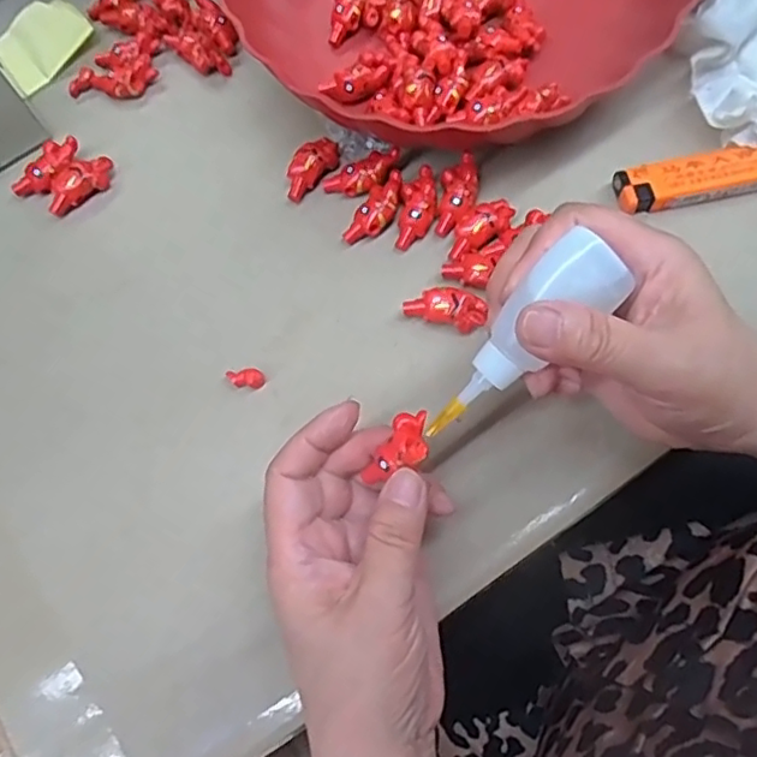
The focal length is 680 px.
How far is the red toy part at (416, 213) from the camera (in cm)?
34.4
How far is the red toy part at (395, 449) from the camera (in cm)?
26.2
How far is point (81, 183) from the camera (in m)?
0.359
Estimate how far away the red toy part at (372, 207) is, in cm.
34.6
